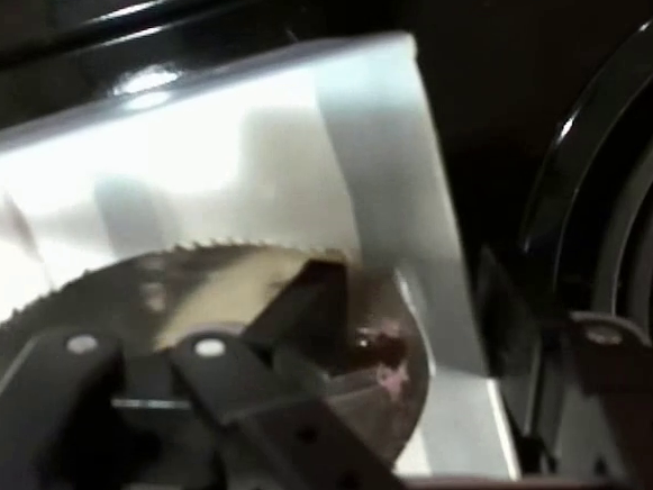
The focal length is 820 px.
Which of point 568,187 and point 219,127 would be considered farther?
point 568,187

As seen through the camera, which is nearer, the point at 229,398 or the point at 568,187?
the point at 229,398

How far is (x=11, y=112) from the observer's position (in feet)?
0.856

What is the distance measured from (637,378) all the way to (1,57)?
212mm

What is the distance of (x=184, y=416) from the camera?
11.5 centimetres

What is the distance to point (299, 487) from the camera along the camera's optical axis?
0.088m

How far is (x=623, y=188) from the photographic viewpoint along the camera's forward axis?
0.279 m

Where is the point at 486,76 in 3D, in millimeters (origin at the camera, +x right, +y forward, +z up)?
(51, 272, 55)

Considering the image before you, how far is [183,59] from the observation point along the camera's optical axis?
0.261 meters

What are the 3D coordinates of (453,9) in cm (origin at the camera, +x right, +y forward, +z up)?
(4.0, 26.6, 7.5)

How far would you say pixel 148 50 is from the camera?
259 millimetres

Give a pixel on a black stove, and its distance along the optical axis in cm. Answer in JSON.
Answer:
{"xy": [504, 64], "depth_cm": 27.2}

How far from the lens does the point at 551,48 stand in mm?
272

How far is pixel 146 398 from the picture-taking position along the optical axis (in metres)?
0.118

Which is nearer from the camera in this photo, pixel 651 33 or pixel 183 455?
pixel 183 455

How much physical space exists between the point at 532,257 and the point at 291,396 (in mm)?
196

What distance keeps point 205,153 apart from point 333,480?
0.097 m

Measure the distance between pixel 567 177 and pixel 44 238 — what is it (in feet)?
0.588
